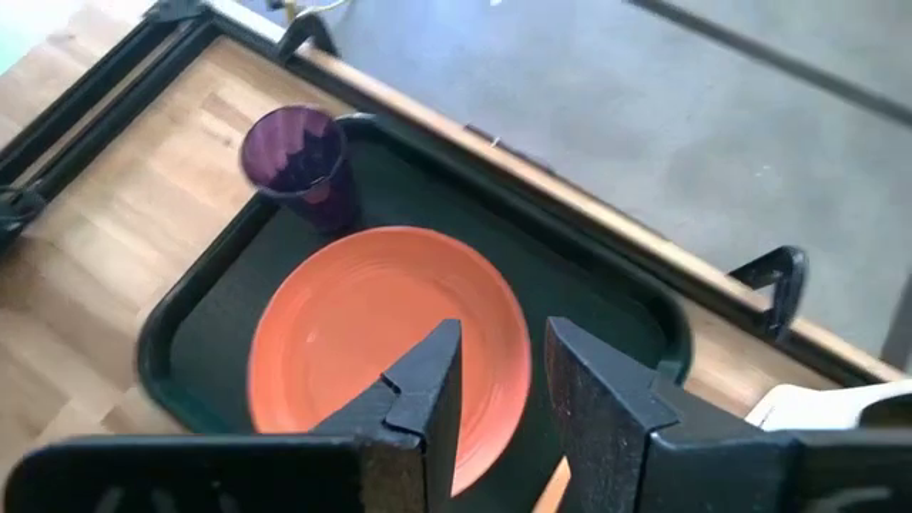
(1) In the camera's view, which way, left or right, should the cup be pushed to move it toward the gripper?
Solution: right
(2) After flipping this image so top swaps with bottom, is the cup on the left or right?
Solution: left
